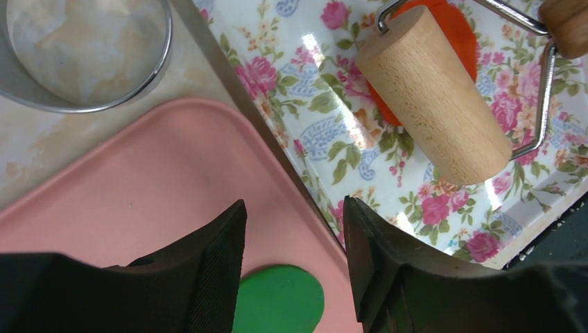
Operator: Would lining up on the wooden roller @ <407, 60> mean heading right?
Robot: yes
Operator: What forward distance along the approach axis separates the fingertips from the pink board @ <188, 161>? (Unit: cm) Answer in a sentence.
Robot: Ignoring sideways offset, the pink board @ <188, 161> is ahead of the fingertips along the approach axis by 2.2 centimeters.
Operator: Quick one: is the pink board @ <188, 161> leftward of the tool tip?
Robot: yes
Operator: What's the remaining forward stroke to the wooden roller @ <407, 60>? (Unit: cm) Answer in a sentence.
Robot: Ignoring sideways offset, the wooden roller @ <407, 60> is ahead of the fingertips along the approach axis by 4.4 centimeters.
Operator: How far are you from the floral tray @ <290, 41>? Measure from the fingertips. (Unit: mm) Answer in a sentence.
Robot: Measured from the fingertips, the floral tray @ <290, 41> is 88 millimeters away.
